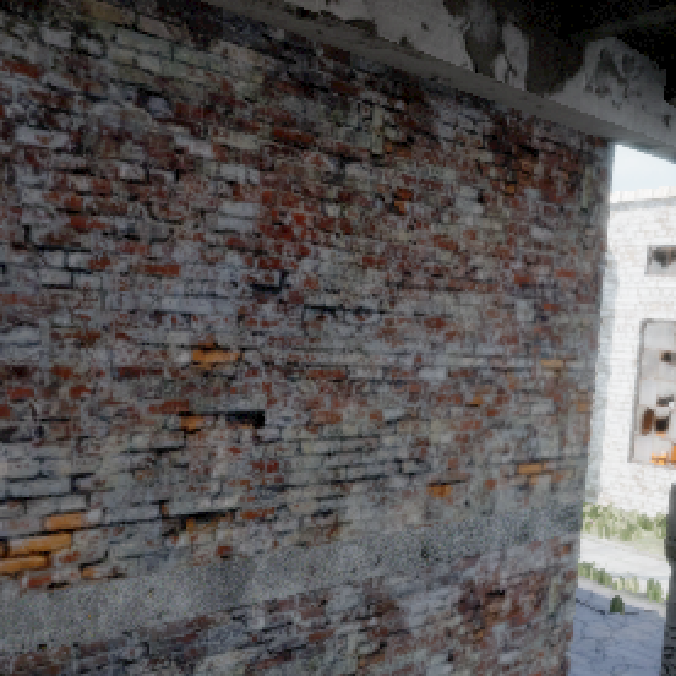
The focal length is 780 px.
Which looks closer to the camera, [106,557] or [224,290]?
[106,557]

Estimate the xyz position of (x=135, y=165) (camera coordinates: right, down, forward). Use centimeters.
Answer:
(-102, -86, 424)

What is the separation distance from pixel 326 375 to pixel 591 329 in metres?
2.86

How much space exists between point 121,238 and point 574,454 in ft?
14.2

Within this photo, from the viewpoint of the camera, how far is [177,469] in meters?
4.41

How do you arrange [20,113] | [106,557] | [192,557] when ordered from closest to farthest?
[20,113], [106,557], [192,557]

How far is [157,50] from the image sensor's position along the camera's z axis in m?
4.29

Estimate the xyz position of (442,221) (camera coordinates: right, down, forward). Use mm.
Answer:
(746, -786, 5579)

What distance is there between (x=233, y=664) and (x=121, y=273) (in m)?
2.43

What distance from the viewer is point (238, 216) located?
15.1 ft

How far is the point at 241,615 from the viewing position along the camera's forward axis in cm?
468

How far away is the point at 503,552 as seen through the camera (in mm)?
6165

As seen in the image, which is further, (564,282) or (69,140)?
(564,282)

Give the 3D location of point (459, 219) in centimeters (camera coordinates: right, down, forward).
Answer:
(88, -82, 568)

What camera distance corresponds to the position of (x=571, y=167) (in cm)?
643

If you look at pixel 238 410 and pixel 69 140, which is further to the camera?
pixel 238 410

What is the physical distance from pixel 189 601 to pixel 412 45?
3.32m

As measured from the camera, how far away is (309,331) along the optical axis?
16.2 feet

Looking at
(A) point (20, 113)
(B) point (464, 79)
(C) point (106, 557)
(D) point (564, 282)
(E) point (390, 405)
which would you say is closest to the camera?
(A) point (20, 113)

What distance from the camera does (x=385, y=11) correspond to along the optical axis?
13.8 feet

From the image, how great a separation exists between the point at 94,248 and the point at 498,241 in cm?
306

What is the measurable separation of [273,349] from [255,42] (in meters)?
1.71

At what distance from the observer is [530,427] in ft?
20.6
